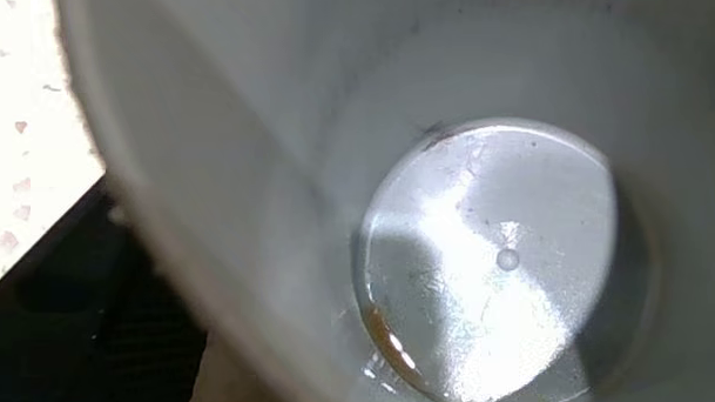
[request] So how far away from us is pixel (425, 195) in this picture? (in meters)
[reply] 0.143 meters.
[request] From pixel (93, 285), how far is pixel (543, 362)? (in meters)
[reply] 0.082 meters.
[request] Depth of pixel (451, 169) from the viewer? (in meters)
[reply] 0.142 meters.
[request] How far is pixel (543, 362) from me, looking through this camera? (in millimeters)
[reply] 136 millimeters.
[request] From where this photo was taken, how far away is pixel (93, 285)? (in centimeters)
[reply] 8.3 centimeters.
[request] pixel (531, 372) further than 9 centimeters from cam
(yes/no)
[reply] Yes.
